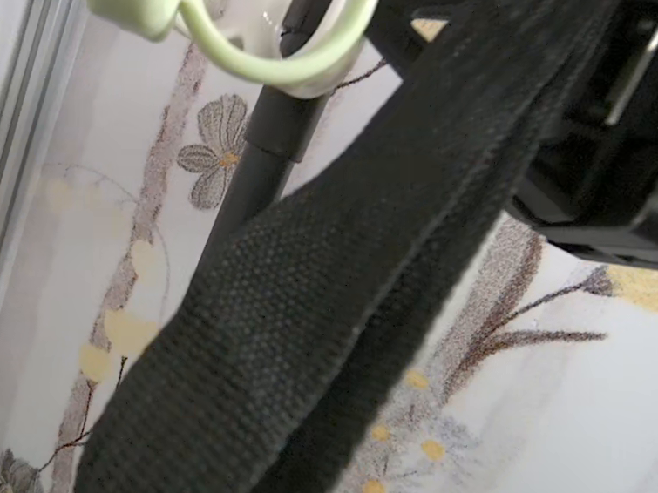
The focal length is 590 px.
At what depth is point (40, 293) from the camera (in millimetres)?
538

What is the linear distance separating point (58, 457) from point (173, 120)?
0.346 m

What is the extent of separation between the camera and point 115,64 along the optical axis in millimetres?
503

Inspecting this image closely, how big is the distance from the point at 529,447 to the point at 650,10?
39.1 cm

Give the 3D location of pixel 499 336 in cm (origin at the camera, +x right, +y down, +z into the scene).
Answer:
(11.7, 6.3, 49.0)

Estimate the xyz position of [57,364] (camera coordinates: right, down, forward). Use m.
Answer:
(-0.273, 0.113, 0.544)

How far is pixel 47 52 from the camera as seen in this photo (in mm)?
506

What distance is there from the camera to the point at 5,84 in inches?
20.27

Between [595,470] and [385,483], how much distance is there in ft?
0.478

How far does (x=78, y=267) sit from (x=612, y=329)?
43.1 cm

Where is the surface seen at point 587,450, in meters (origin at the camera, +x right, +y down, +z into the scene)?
(0.174, 0.138, 0.490)

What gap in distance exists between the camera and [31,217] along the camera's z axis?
0.529 metres

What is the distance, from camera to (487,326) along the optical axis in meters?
0.490

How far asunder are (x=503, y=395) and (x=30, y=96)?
1.557 feet

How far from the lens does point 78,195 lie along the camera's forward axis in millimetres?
520

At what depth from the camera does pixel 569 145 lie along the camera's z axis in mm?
164

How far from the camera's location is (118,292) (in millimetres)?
525
